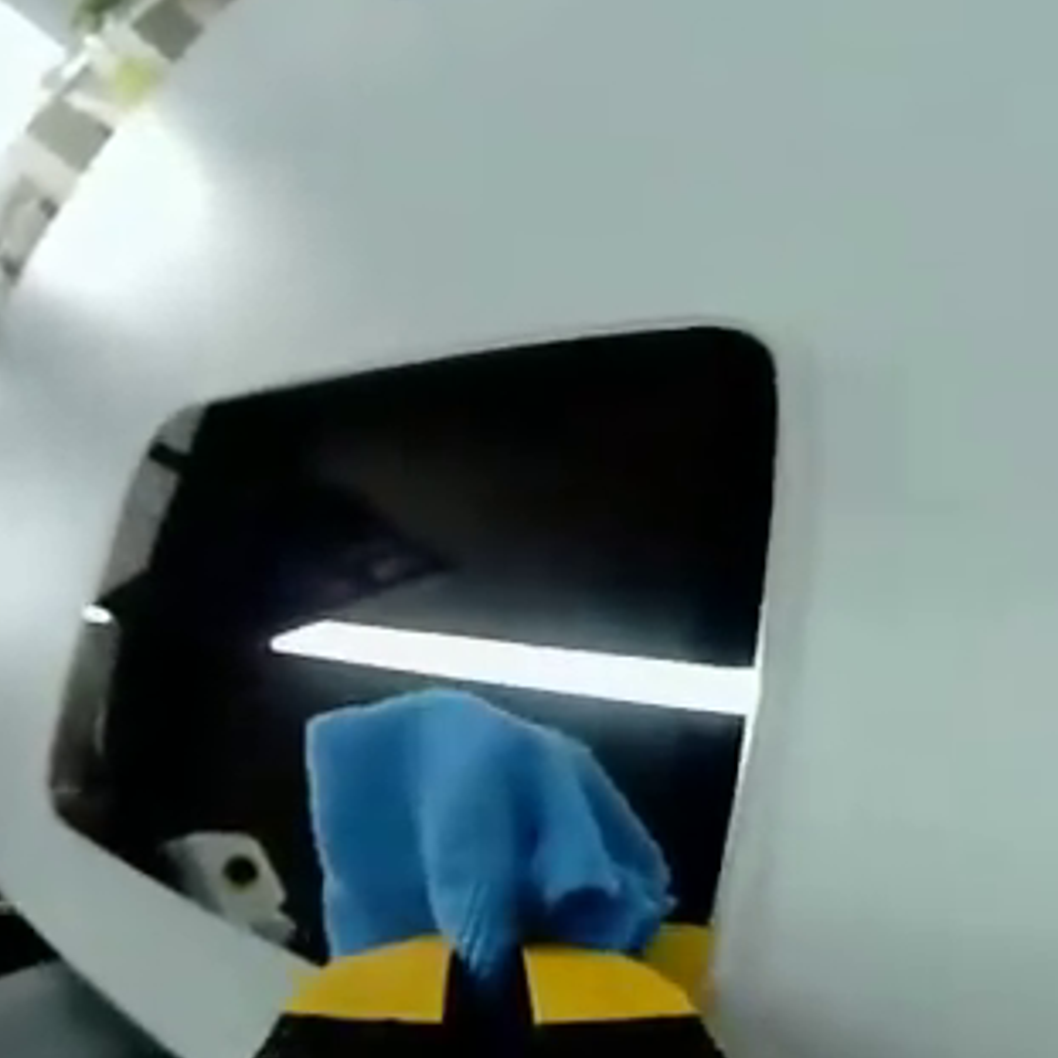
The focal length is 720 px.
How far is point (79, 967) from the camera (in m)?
0.199
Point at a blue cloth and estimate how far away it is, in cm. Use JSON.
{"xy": [471, 824], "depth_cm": 10.9}
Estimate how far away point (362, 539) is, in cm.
18.2
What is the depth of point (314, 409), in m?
0.211
